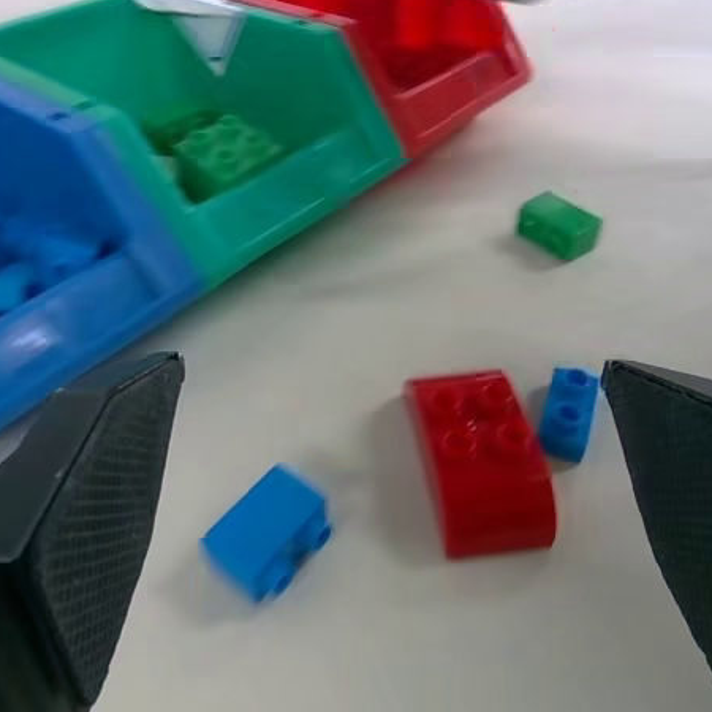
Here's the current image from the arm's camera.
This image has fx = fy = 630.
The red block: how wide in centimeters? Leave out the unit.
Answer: 3.3
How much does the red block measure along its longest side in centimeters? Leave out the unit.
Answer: 5.6
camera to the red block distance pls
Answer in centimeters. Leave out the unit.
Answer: 18.0
